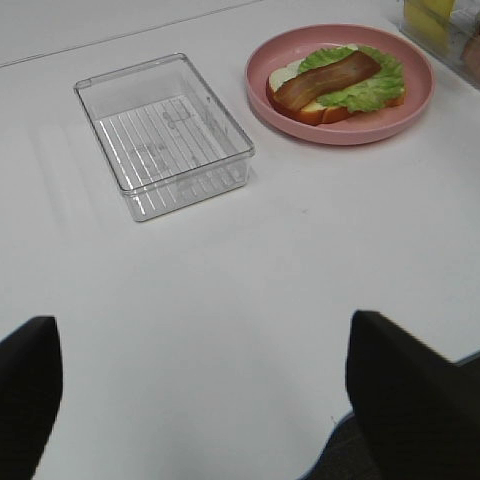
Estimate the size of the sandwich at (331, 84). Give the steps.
Actual size ≈ 15.5 cm
Edge pixels: (269, 101), (402, 66)
Size in pixels = sqrt((402 - 269)^2 + (101 - 66)^2) = 138 px
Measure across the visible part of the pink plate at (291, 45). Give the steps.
Actual size ≈ 20.4 cm
Edge pixels: (246, 84), (434, 84)
Size in pixels = 434 - 246 = 188 px
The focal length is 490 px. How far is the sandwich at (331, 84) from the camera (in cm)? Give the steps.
Distance = focal length * actual size / size in pixels = 490 * 15.5 / 138 = 55.0 cm
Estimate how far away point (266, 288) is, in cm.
41.6
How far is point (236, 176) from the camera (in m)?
0.479
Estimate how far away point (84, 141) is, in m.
0.554
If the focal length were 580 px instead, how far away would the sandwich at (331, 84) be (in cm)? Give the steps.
Distance = focal length * actual size / size in pixels = 580 * 15.5 / 138 = 65.1 cm
